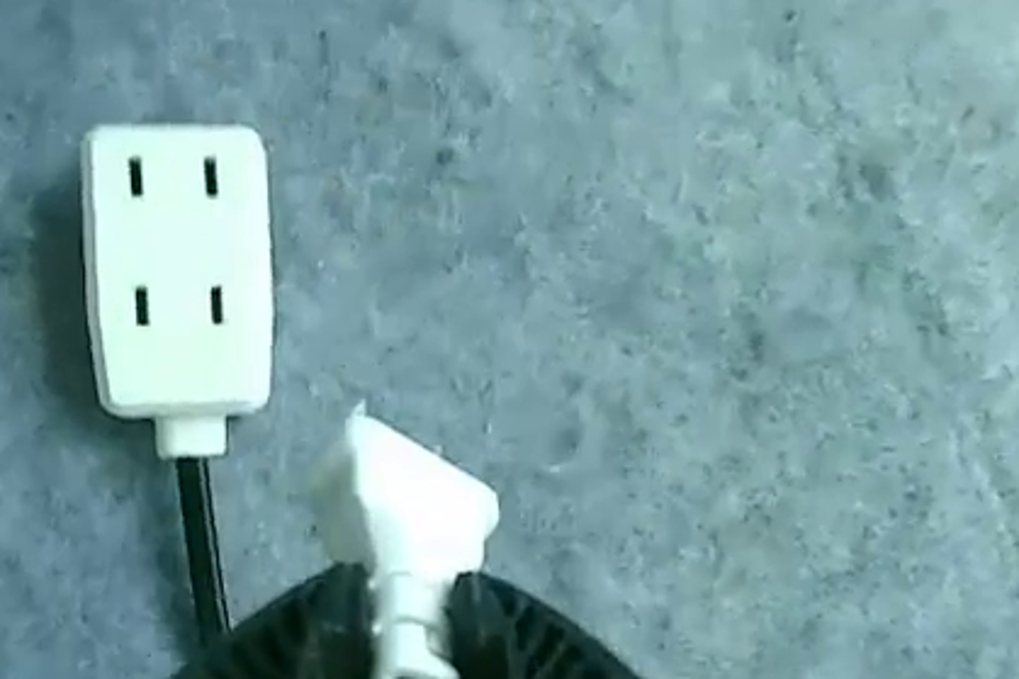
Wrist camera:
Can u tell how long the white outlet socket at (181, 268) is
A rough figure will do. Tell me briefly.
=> About 5 centimetres, I think.
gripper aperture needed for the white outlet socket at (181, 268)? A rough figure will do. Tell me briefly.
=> Maybe 3 centimetres.
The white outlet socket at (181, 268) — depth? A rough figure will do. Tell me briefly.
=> Somewhere near 18 centimetres.
